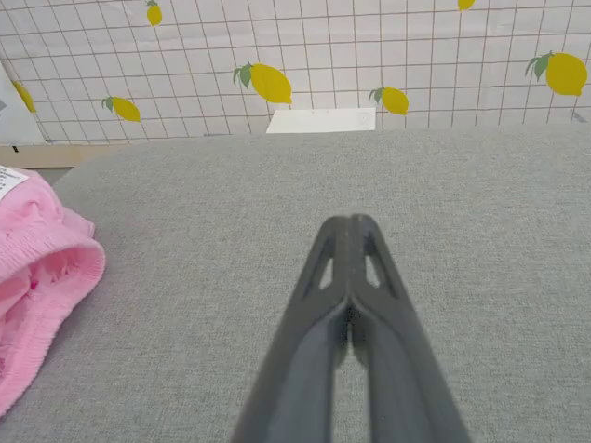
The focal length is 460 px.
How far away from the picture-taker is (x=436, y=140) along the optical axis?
1.364 ft

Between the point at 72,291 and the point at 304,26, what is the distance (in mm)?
711

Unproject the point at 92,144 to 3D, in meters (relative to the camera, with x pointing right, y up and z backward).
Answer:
(-0.476, 0.184, -1.098)

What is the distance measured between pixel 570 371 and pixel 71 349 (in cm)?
27.2

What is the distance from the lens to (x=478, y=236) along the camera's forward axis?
0.960 ft

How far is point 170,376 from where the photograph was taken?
0.825 feet

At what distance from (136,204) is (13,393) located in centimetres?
17.3

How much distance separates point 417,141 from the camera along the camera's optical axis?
41.6cm

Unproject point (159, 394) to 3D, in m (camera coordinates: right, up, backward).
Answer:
(-0.070, -0.089, -0.244)

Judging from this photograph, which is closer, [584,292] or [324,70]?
[584,292]

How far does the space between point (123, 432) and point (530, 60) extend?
89.4 centimetres

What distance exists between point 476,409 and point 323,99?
0.809 m

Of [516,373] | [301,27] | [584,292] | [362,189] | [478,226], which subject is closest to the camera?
[516,373]

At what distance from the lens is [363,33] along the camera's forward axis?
0.839m

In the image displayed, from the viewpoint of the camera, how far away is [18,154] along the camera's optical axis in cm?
115.4

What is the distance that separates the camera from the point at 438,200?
329 mm

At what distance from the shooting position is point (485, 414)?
0.208 m

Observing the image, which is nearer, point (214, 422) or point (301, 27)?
point (214, 422)

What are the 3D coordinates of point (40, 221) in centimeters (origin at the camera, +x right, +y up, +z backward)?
(-14.3, 0.1, -26.6)

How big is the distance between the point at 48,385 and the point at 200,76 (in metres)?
0.792

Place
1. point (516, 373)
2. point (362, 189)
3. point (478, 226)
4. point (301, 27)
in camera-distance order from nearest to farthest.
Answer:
point (516, 373), point (478, 226), point (362, 189), point (301, 27)

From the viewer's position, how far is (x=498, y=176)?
0.344 meters

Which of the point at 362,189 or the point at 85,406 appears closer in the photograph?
the point at 85,406
